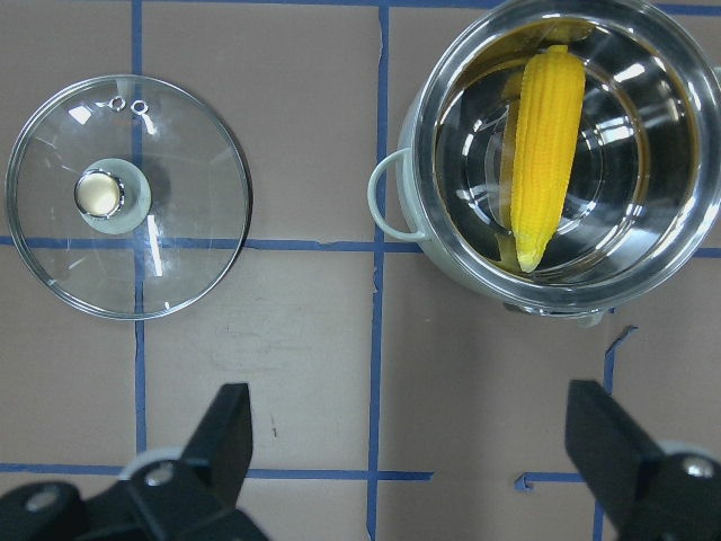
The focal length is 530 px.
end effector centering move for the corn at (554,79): 5.1 inches right; 5.2 inches up
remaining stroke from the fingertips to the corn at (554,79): 11.9 inches
